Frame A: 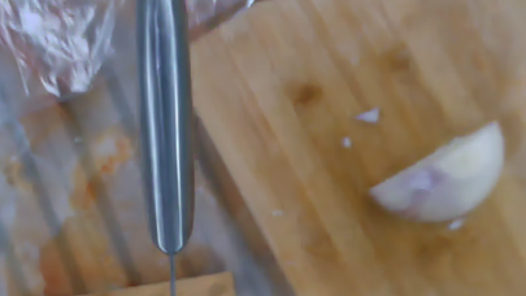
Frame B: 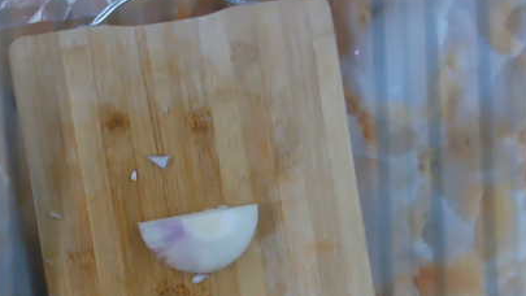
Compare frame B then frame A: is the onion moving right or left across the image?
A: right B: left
A

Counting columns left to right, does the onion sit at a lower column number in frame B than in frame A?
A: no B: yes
B

